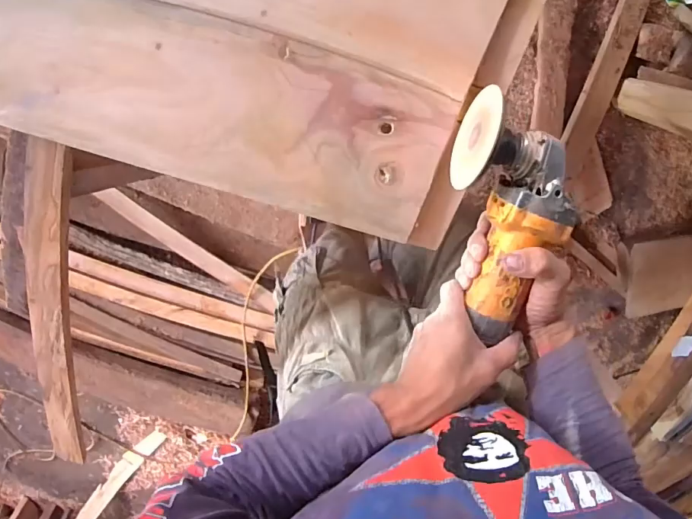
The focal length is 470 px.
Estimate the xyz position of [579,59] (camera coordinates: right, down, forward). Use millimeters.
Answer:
(681, -597, 1171)

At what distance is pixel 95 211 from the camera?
1163mm

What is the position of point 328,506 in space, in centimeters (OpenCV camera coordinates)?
(-1.7, 17.6, 30.1)

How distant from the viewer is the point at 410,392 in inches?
16.09

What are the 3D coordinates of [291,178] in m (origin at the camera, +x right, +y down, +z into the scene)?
(-0.051, -0.074, 0.430)

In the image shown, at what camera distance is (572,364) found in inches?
16.10

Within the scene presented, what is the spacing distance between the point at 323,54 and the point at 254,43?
62 millimetres

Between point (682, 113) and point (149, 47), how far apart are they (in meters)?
1.153

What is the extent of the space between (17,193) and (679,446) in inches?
47.82

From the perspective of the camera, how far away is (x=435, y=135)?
1.380ft

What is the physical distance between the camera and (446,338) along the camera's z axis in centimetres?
40.5

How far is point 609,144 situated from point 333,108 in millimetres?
1196

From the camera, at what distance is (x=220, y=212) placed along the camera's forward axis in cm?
119.6

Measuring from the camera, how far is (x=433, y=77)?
394 mm

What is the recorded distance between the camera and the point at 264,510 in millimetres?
373

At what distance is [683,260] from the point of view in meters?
1.514

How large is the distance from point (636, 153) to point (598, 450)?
1.264 meters
